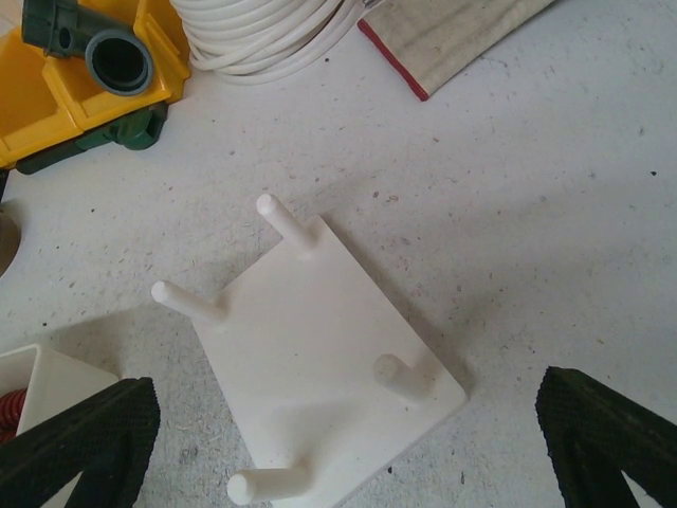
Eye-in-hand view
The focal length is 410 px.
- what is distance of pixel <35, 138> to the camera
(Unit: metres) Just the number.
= 0.461
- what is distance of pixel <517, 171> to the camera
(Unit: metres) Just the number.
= 0.268
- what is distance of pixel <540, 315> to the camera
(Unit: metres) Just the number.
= 0.225
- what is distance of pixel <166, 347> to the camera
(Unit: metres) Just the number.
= 0.312
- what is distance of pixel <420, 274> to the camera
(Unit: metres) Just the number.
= 0.262
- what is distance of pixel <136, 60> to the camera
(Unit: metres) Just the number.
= 0.406
